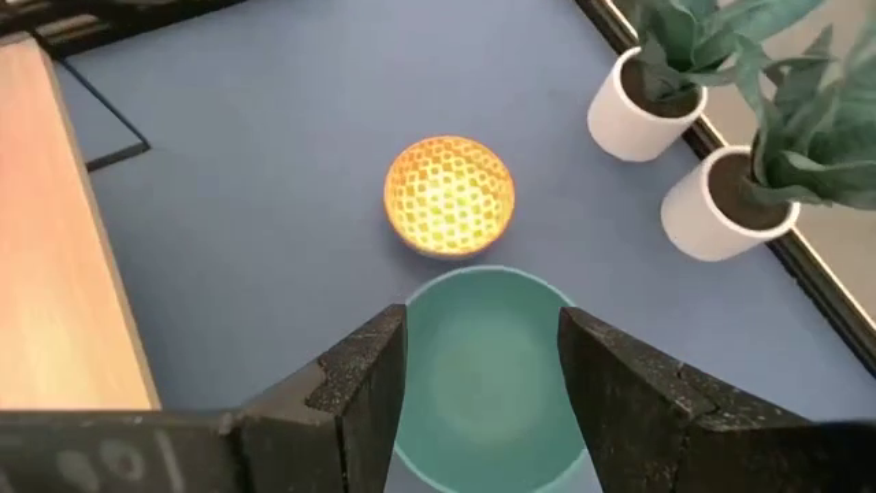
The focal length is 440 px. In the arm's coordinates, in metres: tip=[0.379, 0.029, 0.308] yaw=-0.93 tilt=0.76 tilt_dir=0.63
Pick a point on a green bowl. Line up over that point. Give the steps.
Green bowl: pixel (479, 358)
Going straight down, the gripper lands at: (449, 397)
Error right in the picture ≈ 0.024 m
Error up in the picture ≈ 0.031 m
Picture right, in the arm's axes = (cos(yaw), sin(yaw)) = (cos(-0.93), sin(-0.93)) = (0.598, -0.802)
Picture up, in the arm's axes = (-sin(yaw), cos(yaw)) = (0.802, 0.598)
Move = error right × picture right + error up × picture up = 0.024 × (0.598, -0.802) + 0.031 × (0.802, 0.598) = (0.039, -0.001) m
Target = tip + move = (0.379, 0.029) + (0.039, -0.001) = (0.418, 0.028) m
Distance to move = √(0.039² + (-0.001)²) = 0.039 m
Lined up before the move (within 0.02 m)? 0.039 ≥ 0.02, so no
